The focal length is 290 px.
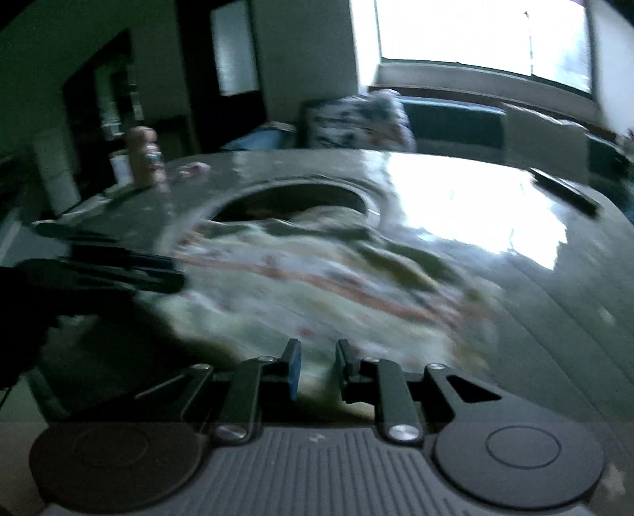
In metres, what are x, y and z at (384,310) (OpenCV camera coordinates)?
(0.046, 0.025, 0.199)

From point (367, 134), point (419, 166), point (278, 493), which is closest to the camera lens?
point (278, 493)

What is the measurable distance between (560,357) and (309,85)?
7.394ft

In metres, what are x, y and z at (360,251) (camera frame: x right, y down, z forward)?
(0.037, -0.020, 0.249)

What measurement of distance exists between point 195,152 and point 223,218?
107.73 inches

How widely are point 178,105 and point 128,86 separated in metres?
1.04

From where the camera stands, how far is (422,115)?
1.57m

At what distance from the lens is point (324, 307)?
0.20 metres

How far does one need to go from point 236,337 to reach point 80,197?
5133mm

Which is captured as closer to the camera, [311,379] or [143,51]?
[311,379]

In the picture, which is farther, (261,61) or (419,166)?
(261,61)

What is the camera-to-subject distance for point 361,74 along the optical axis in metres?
1.74

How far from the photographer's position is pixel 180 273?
0.23m

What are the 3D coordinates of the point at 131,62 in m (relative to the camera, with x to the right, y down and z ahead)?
(-2.169, -2.475, 2.215)

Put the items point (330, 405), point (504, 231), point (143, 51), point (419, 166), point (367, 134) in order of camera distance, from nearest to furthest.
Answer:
point (330, 405)
point (504, 231)
point (419, 166)
point (367, 134)
point (143, 51)

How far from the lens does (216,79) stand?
231.8cm

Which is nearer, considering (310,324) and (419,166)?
(310,324)

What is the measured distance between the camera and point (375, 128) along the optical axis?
1.54m

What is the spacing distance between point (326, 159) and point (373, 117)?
48.15 inches

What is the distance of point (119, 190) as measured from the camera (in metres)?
0.65

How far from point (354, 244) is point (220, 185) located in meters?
0.36

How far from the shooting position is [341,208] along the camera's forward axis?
334mm

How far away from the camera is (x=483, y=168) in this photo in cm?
49.4
